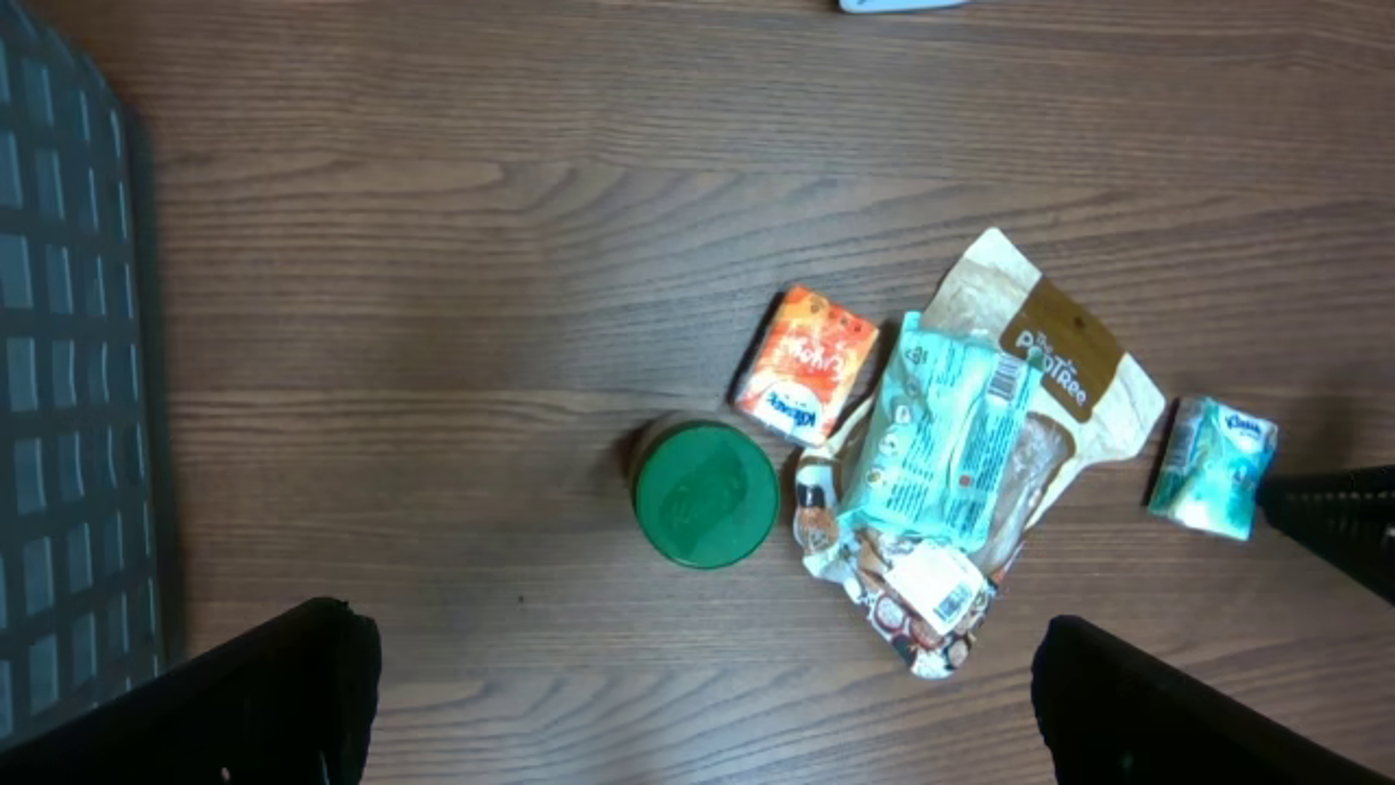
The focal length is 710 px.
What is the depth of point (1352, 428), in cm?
45.6
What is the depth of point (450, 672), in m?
0.390
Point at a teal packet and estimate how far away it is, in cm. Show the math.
Position in the image: (1223, 443)
Edges: (1196, 529), (1233, 408)
Size in pixels = sqrt((1233 - 1196)^2 + (529 - 408)^2) = 127 px
Actual size ≈ 7.4 cm
Distance from the camera = focal length * actual size / size in pixels = 710 * 7.4 / 127 = 41.4 cm
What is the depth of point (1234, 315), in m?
0.441
